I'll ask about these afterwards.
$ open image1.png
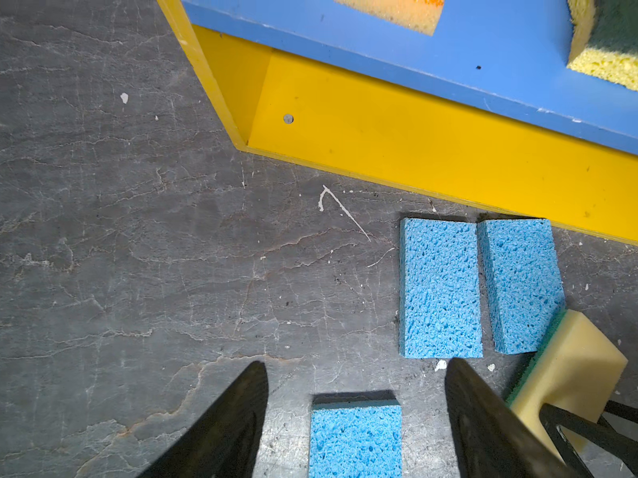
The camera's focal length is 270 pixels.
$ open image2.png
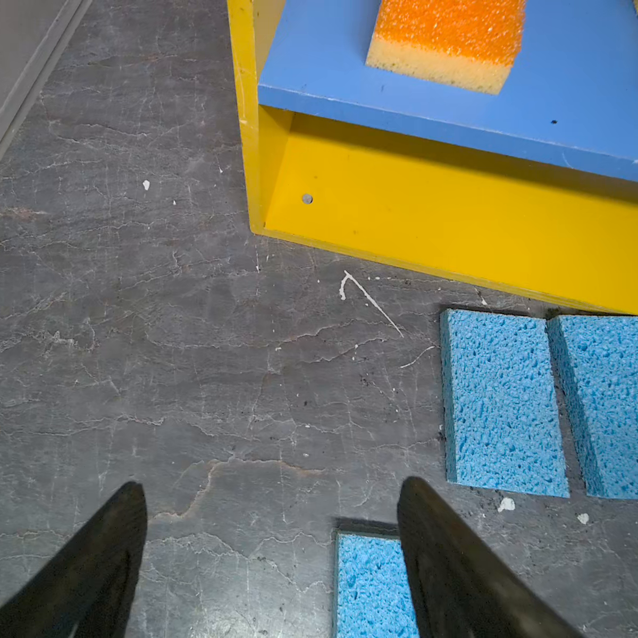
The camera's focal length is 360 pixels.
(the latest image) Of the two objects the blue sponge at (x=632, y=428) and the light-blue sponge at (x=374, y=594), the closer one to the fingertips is the light-blue sponge.
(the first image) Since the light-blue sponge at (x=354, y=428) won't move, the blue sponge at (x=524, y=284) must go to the left in the image to meet it.
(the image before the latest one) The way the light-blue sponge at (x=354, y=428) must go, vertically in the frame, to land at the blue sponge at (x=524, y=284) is up.
